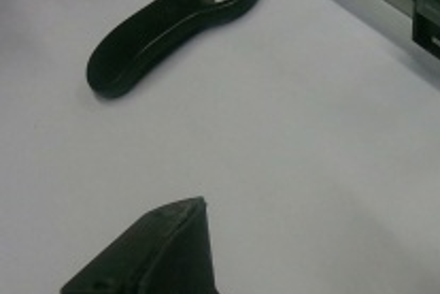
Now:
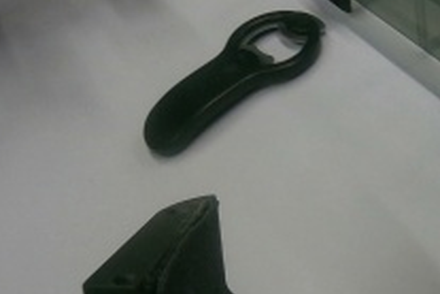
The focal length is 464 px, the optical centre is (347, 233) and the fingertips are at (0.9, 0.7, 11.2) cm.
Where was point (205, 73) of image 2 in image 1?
[145, 15]
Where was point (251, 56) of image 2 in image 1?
out of view
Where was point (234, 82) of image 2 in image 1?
[175, 23]
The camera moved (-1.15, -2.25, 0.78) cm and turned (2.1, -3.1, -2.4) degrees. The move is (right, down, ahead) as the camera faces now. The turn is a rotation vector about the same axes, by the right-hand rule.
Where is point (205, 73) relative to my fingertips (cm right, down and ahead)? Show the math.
Same point in image 1: (145, 15)
Lens distortion: small
With the camera's turn undone = (145, 15) rotated by (-2.1, 3.1, 2.4) degrees = (186, 32)
Disparity in y = 32 - 73 = -41 px
Pixels from centre = 32 - 233 = -201 px
Depth = (focal length · move down - pixels from centre · move ahead) / disparity = (464 · (-2.25) - (-201) · 0.78) / (-41) = (-1044 - (-156.78)) / (-41) = -887.22 / (-41) = 21.6 cm
Right of the camera = (x - centre x) · depth / focal length = (205 - 347) · 21.6 / 464 = -6.6 cm
Down from the camera = (y - centre y) · depth / focal length = (73 - 233) · 21.6 / 464 = -7.4 cm
Offset = (right, down, depth) - fingertips = (-6.6, -7.4, 21.6) - (0.9, 0.7, 11.2) = (-7.5, -8.1, 10.4) cm
Would the fingertips close on that exact spot? no
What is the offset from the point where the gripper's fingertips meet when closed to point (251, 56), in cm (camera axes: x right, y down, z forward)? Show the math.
Same point in image 1: out of view, so can't triangulate
Depth by eye ≈ 21.3 cm
Right of the camera = (x - centre x) · depth / focal length = (251 - 347) · 21.3 / 464 = -4.4 cm
Down from the camera = (y - centre y) · depth / focal length = (56 - 233) · 21.3 / 464 = -8.1 cm
Offset = (right, down, depth) - fingertips = (-4.4, -8.1, 21.3) - (0.9, 0.7, 11.2) = (-5.3, -8.8, 10.1) cm
Would the fingertips close on that exact spot? no
